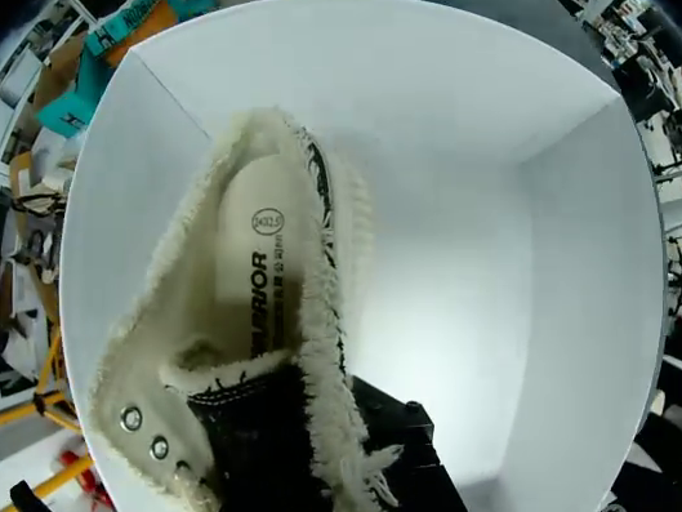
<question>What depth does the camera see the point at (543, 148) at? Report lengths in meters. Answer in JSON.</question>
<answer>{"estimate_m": 0.219}</answer>
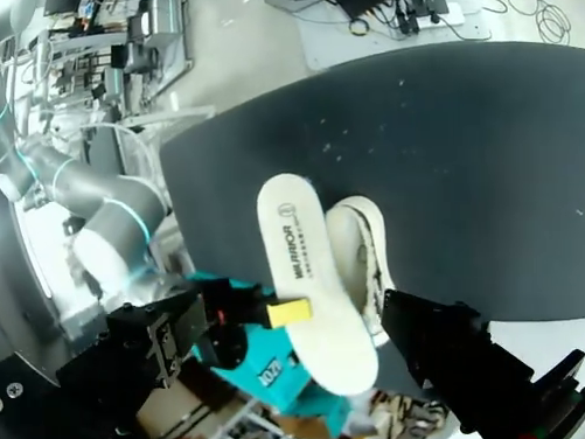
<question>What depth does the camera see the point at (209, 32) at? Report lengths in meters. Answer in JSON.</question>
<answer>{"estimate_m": 1.225}</answer>
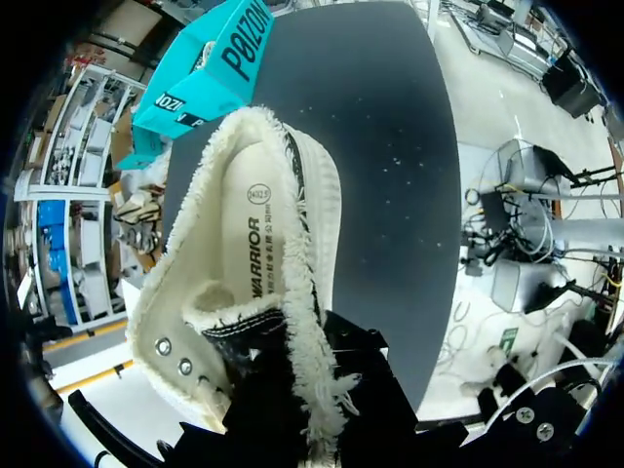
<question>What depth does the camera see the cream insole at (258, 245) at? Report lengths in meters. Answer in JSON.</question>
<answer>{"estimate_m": 0.110}</answer>
